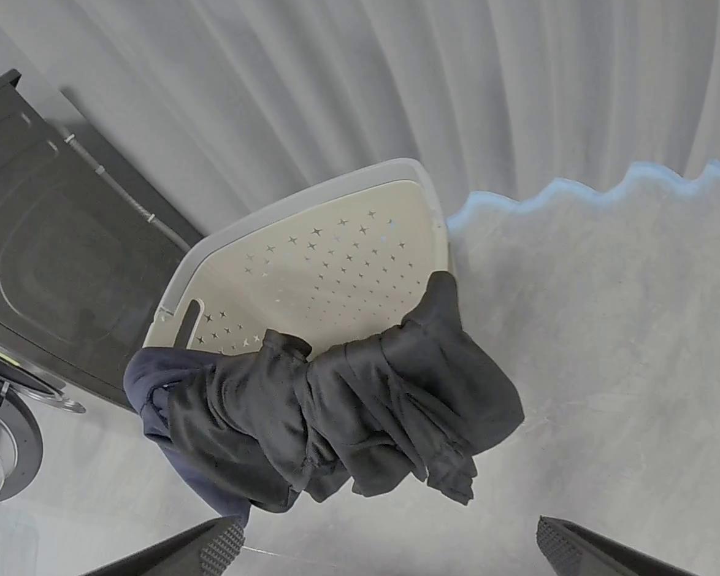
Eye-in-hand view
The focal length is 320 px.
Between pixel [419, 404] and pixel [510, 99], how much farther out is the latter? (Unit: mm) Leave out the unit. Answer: 345
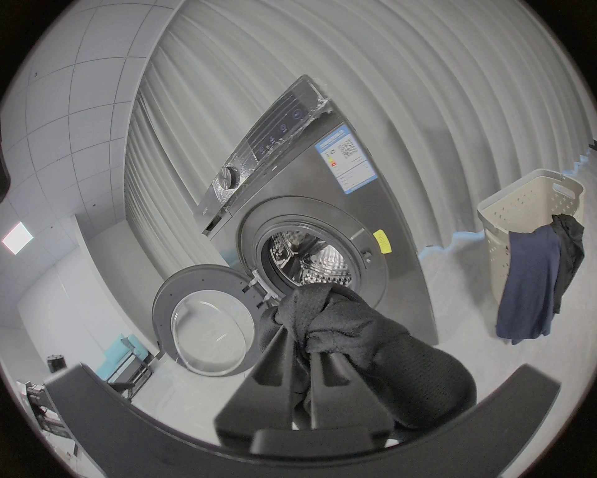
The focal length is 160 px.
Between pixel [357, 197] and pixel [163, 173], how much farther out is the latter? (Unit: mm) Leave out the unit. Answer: 1011
